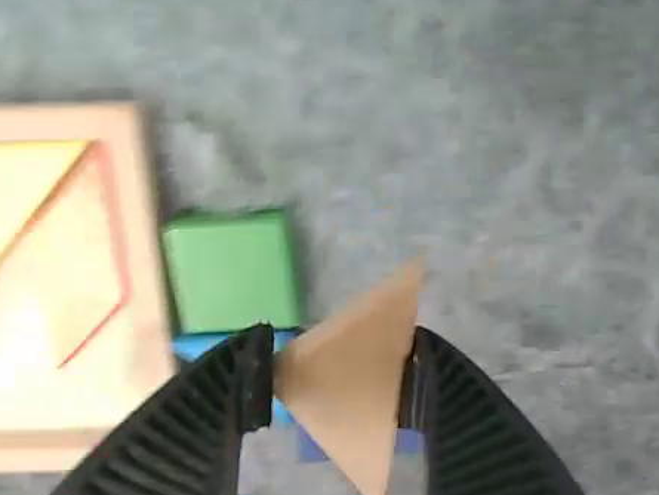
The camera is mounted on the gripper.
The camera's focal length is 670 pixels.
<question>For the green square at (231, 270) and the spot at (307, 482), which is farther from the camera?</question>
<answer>The spot at (307, 482)</answer>
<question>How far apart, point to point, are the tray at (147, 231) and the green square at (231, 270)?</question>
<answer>2.7 centimeters</answer>
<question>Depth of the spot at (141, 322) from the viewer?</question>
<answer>21.2 centimeters</answer>
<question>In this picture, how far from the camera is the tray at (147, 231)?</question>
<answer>20.0 centimeters</answer>
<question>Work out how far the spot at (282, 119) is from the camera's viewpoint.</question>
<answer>19.7 centimeters</answer>
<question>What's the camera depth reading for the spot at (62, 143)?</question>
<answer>19.2 centimeters</answer>
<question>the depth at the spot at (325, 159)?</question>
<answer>20.1 centimeters</answer>
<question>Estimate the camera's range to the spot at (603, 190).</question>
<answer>20.1 centimeters</answer>
